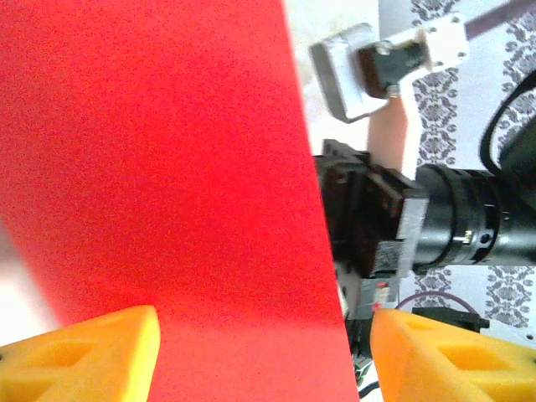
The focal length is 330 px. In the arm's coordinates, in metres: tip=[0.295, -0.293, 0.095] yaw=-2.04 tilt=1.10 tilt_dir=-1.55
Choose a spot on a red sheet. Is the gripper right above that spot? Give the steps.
Red sheet: pixel (159, 186)
Where the gripper would land: (237, 317)
Error right in the picture ≈ -0.023 m
Error up in the picture ≈ 0.039 m
Picture right, in the arm's axes = (cos(yaw), sin(yaw)) = (cos(-2.04), sin(-2.04)) = (-0.452, -0.892)
Picture up, in the arm's axes = (-sin(yaw), cos(yaw)) = (0.892, -0.452)
Move = error right × picture right + error up × picture up = -0.023 × (-0.452, -0.892) + 0.039 × (0.892, -0.452) = (0.045, 0.003) m
New position = tip + move = (0.295, -0.293) + (0.045, 0.003) = (0.340, -0.290) m
Length of the move = √(0.045² + 0.003²) = 0.045 m
Lined up (within 0.02 m)? 0.045 ≥ 0.02, so no
